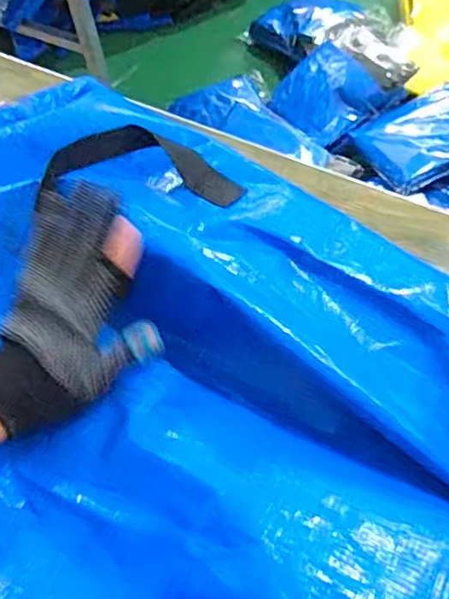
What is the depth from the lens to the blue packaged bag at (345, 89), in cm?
117.4
